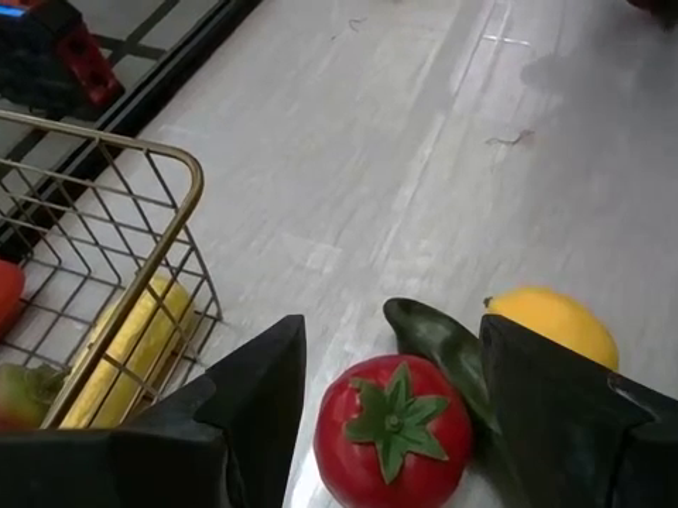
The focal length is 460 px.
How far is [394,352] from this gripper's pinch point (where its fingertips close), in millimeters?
157

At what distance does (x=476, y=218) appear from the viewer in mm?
305

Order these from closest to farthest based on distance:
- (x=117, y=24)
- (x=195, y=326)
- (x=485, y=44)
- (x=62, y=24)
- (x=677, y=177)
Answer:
(x=195, y=326), (x=677, y=177), (x=485, y=44), (x=62, y=24), (x=117, y=24)

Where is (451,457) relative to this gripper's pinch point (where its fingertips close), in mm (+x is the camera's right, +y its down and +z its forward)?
(33, 63, 74)

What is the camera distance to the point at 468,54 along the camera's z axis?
0.396 m

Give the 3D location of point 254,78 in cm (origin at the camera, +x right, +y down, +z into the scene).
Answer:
(-7.4, -15.6, 40.8)

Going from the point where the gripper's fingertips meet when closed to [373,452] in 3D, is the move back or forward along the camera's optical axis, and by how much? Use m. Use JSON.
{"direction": "forward", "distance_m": 0.071}

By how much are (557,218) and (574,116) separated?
102 mm

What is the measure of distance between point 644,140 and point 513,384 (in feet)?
1.068

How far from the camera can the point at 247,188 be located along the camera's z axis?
33.9 centimetres

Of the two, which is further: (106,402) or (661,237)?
(661,237)

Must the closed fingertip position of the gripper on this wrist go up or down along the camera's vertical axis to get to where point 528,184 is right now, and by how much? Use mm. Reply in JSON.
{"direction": "up", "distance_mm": 69}

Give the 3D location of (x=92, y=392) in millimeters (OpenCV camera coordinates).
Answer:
(-120, 68, 224)

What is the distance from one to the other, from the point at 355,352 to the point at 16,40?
1722mm

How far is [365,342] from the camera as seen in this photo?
0.873 feet

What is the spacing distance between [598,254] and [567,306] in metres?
0.085

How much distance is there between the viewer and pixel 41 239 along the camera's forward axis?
0.330m

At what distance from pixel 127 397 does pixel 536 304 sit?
0.678 ft

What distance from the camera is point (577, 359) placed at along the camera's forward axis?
0.258 ft

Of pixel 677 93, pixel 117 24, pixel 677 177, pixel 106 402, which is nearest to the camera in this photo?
pixel 106 402

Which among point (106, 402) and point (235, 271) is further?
point (235, 271)

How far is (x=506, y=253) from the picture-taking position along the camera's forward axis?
28.9cm

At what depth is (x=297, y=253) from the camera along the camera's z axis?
12.00 inches

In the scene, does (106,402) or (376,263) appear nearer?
(106,402)

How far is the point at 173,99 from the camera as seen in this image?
15.89 inches

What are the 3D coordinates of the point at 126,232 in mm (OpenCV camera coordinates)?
(-151, -15, 327)

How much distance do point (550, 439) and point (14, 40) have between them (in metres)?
1.865
